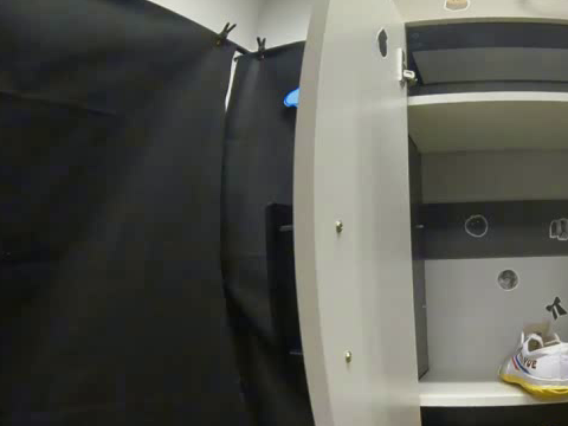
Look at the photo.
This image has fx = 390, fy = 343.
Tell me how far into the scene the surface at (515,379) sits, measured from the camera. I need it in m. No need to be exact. Approx. 0.37 m
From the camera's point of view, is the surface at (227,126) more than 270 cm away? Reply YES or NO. NO
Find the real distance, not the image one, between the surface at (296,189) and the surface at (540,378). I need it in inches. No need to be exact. Approx. 14 in
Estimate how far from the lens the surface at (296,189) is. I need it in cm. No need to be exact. Approx. 22 cm
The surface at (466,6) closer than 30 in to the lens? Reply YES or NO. YES
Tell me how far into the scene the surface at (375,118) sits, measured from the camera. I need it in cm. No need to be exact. Approx. 33 cm
